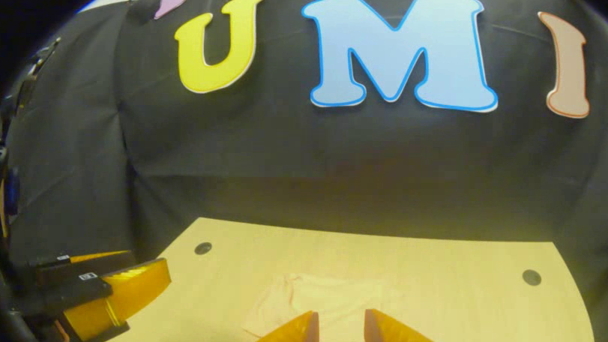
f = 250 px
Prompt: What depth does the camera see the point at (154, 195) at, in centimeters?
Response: 75.8 centimeters

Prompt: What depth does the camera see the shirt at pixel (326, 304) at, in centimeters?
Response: 37.6 centimeters

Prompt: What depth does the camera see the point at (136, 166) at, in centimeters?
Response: 76.6 centimeters

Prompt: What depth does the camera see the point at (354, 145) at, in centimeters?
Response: 50.1 centimeters

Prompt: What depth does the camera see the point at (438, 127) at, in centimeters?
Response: 41.9 centimeters

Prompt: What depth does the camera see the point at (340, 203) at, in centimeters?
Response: 57.7 centimeters

